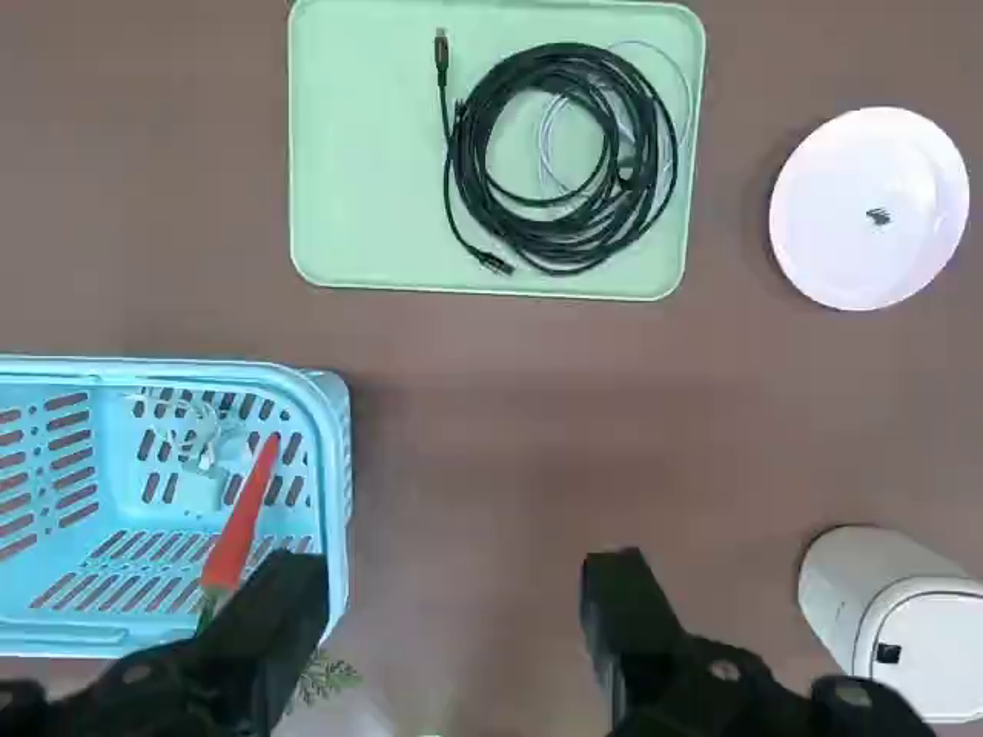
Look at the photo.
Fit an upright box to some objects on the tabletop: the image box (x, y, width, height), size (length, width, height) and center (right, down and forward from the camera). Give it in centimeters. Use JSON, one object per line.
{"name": "white round plate", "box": [770, 107, 199, 203], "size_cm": [17.9, 17.5, 1.7], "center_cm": [35.1, -14.7, 55.4]}

